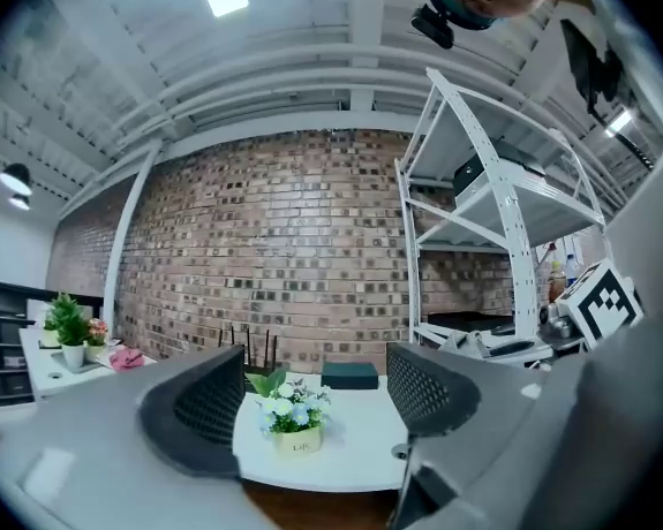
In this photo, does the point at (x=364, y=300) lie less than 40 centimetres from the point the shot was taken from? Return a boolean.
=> False
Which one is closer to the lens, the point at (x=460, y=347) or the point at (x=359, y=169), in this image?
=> point at (x=460, y=347)
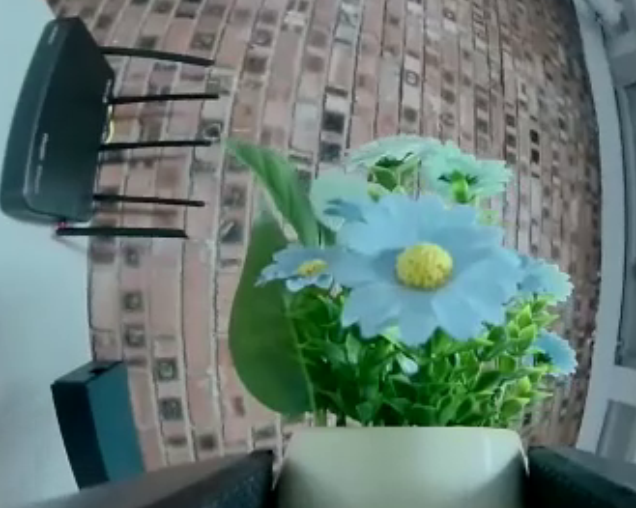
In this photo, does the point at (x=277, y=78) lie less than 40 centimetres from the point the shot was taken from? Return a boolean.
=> False
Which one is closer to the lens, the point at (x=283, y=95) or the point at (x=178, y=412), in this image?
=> point at (x=178, y=412)
